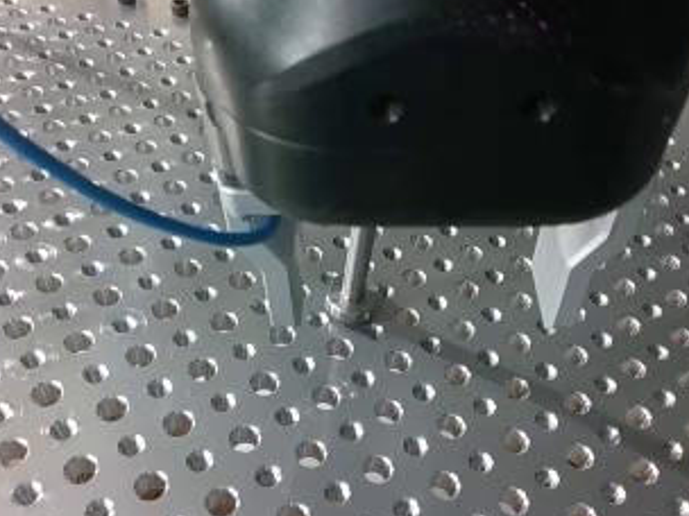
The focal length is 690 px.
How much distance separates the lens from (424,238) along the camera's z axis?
268 millimetres

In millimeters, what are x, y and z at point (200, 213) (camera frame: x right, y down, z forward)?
(-55, -17, 267)

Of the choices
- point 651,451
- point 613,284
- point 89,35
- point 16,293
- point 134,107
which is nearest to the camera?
point 651,451

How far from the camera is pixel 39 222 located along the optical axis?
25.6 centimetres

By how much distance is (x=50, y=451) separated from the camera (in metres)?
0.195

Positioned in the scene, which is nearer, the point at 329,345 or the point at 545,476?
the point at 545,476

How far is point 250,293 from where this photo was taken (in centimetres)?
24.2

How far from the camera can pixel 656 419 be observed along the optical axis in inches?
8.68

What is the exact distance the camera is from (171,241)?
10.08 inches

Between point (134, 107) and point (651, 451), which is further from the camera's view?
point (134, 107)

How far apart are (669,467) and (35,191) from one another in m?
0.242

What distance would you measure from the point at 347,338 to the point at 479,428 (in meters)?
0.052

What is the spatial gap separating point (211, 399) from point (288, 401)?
23mm

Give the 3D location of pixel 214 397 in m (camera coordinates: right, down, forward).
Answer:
(-0.040, 0.043, 0.212)

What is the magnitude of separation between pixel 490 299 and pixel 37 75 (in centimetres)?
22.6

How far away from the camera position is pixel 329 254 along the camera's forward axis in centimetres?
25.9

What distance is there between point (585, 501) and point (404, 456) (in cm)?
5.4

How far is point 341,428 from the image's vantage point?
208 millimetres

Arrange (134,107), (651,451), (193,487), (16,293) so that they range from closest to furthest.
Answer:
(193,487) < (651,451) < (16,293) < (134,107)

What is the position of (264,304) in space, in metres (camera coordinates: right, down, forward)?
(-0.028, 0.016, 0.239)

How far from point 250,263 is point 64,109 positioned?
120mm

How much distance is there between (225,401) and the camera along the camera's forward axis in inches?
8.33

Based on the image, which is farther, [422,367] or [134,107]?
[134,107]
